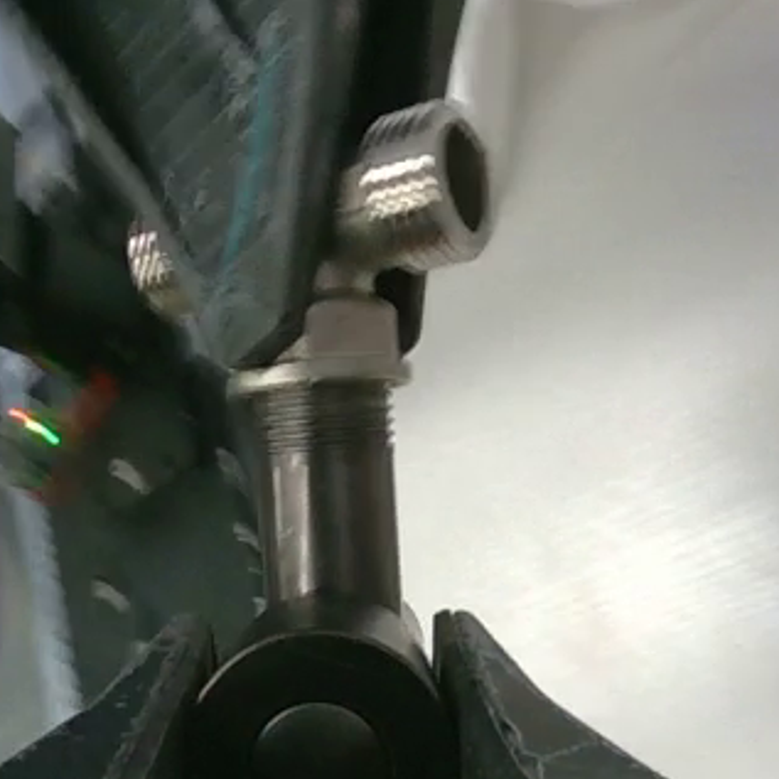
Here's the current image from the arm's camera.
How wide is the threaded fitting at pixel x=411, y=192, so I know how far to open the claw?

Best guess: 19 millimeters.

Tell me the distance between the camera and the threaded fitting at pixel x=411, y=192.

Roughly 130 millimeters.

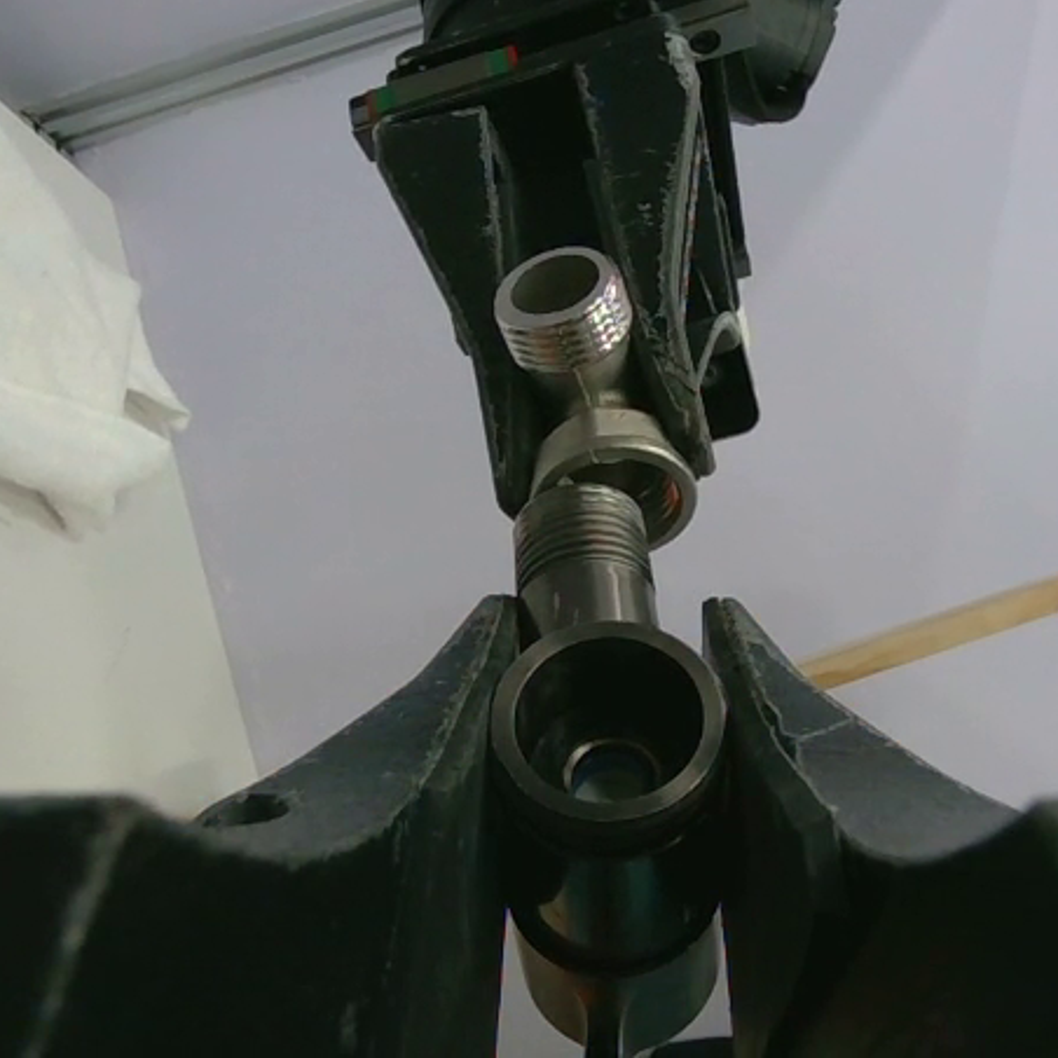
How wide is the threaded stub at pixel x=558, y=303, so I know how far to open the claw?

Best guess: 19 millimeters.

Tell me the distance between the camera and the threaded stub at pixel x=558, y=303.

Roughly 159 millimeters.

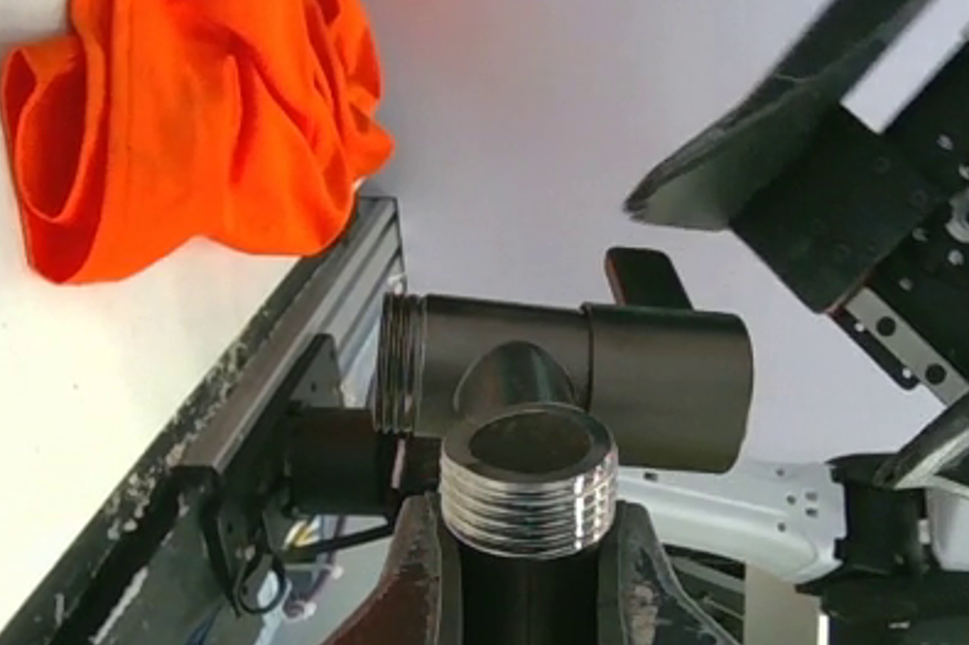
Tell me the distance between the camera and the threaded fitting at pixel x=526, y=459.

Roughly 117 millimeters.

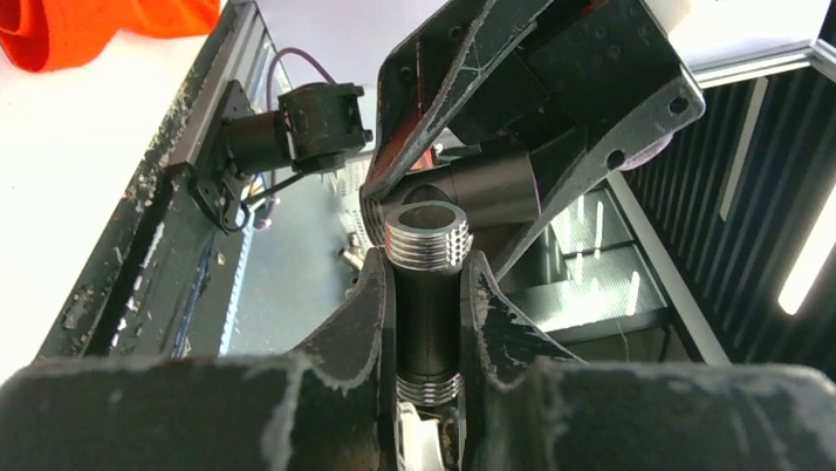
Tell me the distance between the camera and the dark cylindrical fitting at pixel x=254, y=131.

Roughly 518 millimeters.

